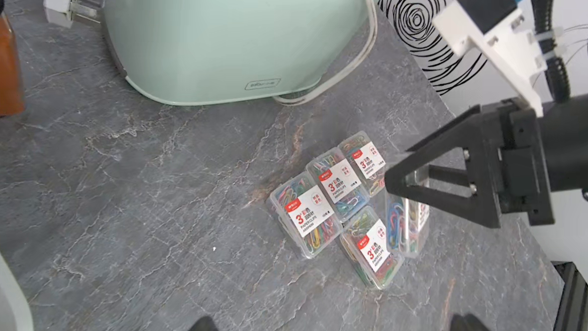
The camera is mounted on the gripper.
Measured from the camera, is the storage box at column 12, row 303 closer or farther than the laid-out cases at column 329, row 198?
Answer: closer
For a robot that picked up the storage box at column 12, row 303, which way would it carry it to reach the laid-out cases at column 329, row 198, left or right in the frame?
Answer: right
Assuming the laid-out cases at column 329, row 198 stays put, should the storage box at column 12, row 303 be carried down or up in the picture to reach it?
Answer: up
